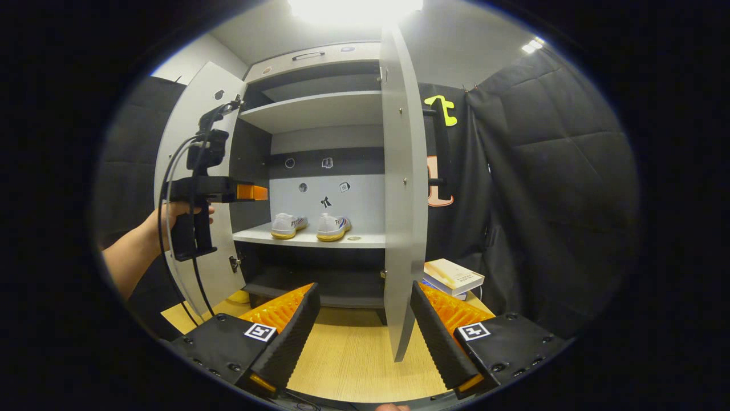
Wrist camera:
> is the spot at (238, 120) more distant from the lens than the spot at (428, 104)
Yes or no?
No.
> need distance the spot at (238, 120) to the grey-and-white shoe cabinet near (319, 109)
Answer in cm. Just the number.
28.1
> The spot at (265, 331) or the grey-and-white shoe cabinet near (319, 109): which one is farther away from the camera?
grey-and-white shoe cabinet near (319, 109)
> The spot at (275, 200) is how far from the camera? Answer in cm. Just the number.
70.1
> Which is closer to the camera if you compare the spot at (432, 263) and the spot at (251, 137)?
spot at (251, 137)
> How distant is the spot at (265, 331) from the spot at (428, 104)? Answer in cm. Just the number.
128.2
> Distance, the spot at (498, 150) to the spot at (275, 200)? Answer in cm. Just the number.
113.3
